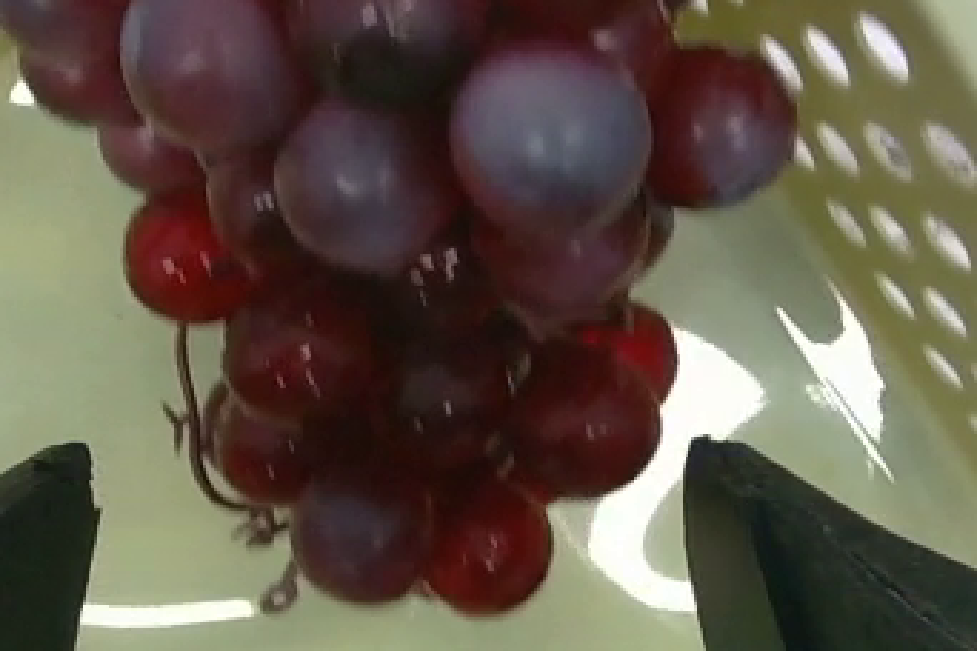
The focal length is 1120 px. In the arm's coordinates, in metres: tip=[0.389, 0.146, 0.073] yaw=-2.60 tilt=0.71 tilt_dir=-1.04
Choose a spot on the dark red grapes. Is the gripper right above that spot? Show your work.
Dark red grapes: pixel (387, 92)
Where the gripper would land: (393, 474)
Error right in the image ~ 0.001 m
Error up in the image ~ 0.048 m
Image right, in the arm's axes = (cos(yaw), sin(yaw)) = (cos(-2.60), sin(-2.60)) = (-0.857, -0.516)
Image up, in the arm's axes = (-sin(yaw), cos(yaw)) = (0.516, -0.857)
Move = error right * image right + error up * image up = 0.001 * (-0.857, -0.516) + 0.048 * (0.516, -0.857) = (0.024, -0.042) m
Goal = tip + move = (0.389, 0.146) + (0.024, -0.042) = (0.413, 0.104) m
Length of the move = sqrt(0.024**2 + (-0.042)**2) = 0.048 m
Lined up (within 0.02 m)? 0.048 >= 0.02, so no
